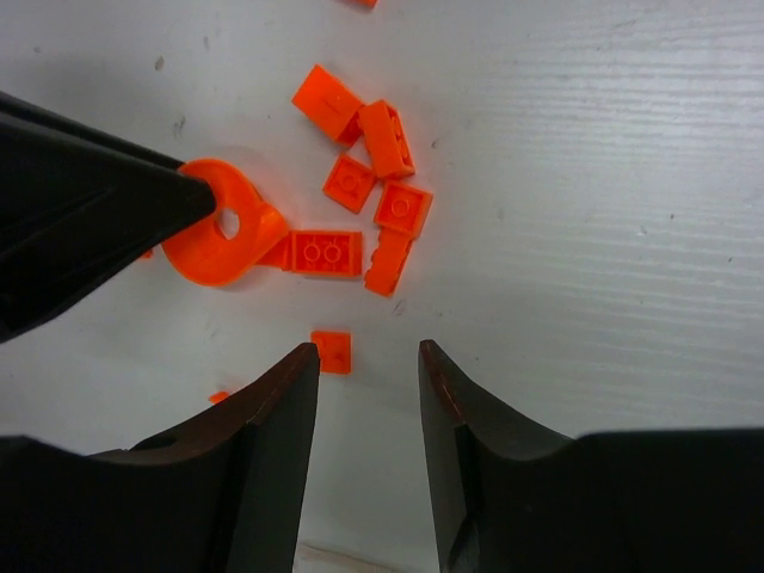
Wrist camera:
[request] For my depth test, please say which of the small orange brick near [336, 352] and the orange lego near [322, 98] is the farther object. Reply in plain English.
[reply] The small orange brick lies farther out.
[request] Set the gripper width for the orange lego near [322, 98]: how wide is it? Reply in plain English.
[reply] Around 16 millimeters, I'd say.
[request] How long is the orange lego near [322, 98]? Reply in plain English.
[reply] 26 millimeters end to end.
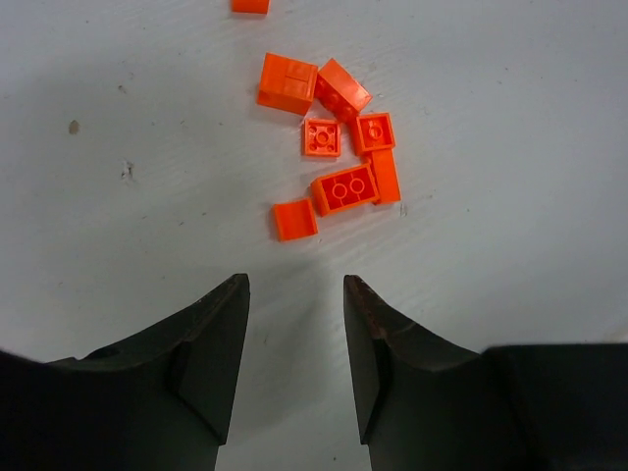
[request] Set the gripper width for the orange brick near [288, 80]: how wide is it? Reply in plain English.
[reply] Around 21 millimeters, I'd say.
